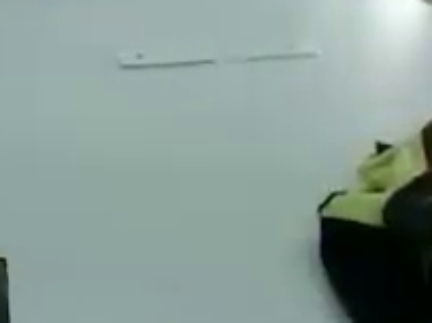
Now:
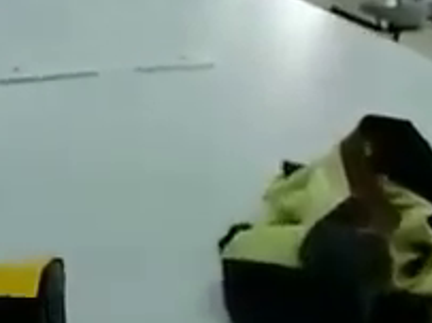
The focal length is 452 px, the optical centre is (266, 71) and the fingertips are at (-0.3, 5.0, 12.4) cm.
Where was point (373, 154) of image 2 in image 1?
out of view
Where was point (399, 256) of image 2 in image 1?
out of view
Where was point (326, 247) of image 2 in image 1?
[403, 213]
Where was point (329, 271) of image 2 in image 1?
[402, 232]
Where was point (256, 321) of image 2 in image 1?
[342, 269]
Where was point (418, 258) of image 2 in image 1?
out of view
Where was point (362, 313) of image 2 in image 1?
[424, 268]
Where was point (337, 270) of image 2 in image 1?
[407, 232]
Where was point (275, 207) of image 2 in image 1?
[366, 178]
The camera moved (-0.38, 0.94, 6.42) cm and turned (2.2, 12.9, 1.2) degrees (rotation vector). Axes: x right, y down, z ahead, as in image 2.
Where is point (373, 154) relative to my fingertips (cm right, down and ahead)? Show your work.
Match in image 1: out of view, so can't triangulate
Depth by eye: about 28.3 cm
Right of the camera: about 6.9 cm
Down from the camera: about 5.3 cm
From the fingertips = (right, down, depth) - fingertips = (6.9, 5.3, 28.3) - (-0.3, 5.0, 12.4) = (7.2, 0.3, 15.9) cm
Would the fingertips close on that exact spot? no
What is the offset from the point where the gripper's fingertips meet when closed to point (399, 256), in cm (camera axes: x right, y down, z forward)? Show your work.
Match in image 1: out of view, so can't triangulate
Depth by eye: about 23.5 cm
Right of the camera: about 7.6 cm
Down from the camera: about 10.5 cm
From the fingertips = (right, down, depth) - fingertips = (7.6, 10.5, 23.5) - (-0.3, 5.0, 12.4) = (7.9, 5.5, 11.1) cm
Would the fingertips close on that exact spot? no
